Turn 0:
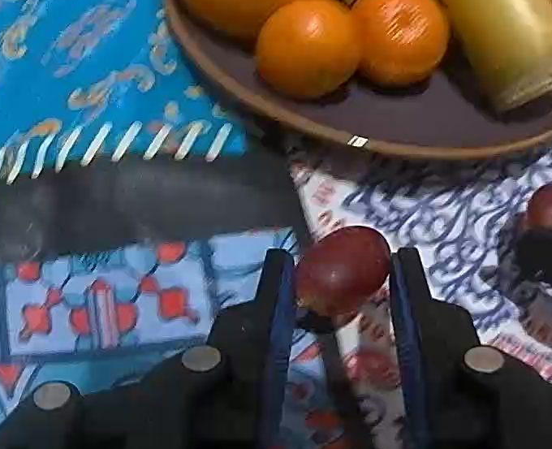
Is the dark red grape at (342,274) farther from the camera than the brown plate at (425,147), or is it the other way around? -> the brown plate
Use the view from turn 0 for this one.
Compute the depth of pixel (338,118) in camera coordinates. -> 6.3 inches
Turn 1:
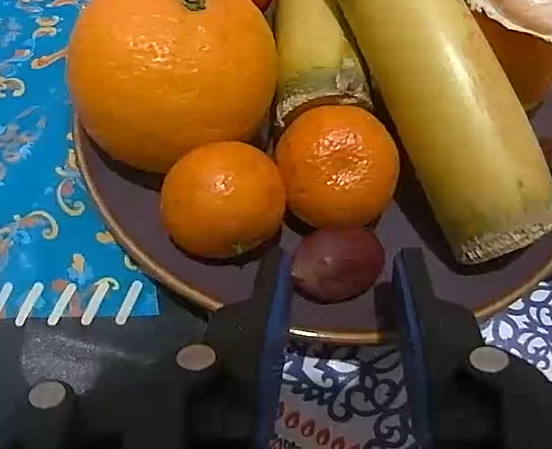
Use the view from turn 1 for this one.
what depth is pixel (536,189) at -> 4.9 inches
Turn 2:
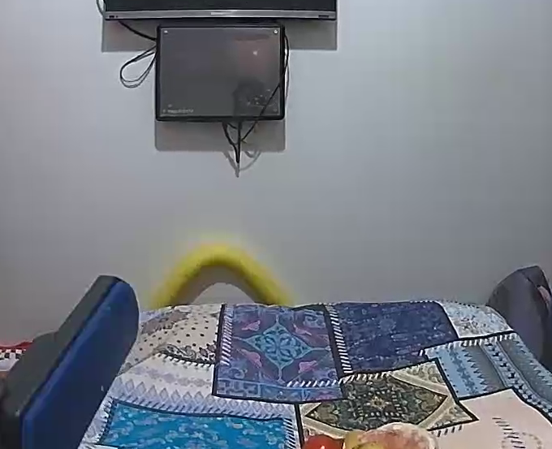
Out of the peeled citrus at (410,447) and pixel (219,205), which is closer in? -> the peeled citrus at (410,447)
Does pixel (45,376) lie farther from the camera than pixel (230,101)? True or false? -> false
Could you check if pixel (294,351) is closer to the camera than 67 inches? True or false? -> true
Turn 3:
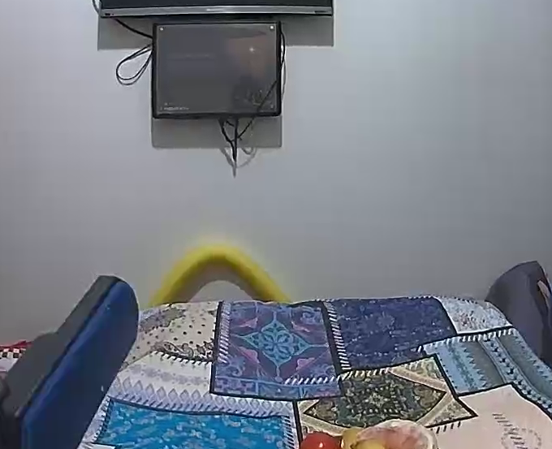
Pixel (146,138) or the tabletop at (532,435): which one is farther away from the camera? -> pixel (146,138)
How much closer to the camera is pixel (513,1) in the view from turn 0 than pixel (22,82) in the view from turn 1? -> 1.1 inches
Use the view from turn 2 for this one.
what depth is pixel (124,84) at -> 58.8 inches
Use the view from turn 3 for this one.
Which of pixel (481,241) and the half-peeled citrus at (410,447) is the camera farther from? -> pixel (481,241)
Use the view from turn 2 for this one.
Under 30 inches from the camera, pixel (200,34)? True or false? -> false
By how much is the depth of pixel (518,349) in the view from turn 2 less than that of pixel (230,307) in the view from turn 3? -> 5.6 inches
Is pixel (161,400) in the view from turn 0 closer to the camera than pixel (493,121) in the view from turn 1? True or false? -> true
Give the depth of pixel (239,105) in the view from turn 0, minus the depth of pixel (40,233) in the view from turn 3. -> -54.8 inches
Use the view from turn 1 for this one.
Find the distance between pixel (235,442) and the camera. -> 2.9 inches
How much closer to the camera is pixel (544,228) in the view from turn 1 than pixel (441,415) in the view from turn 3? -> 20.6 inches
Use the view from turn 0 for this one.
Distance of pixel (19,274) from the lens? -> 5.6 inches
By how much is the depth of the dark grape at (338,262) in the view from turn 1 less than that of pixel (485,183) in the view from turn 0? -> 1.4 inches
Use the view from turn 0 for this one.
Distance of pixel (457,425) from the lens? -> 2.7 inches
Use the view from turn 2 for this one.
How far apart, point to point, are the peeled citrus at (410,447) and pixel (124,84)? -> 53.3 inches
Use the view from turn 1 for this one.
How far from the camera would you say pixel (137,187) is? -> 6.0 inches
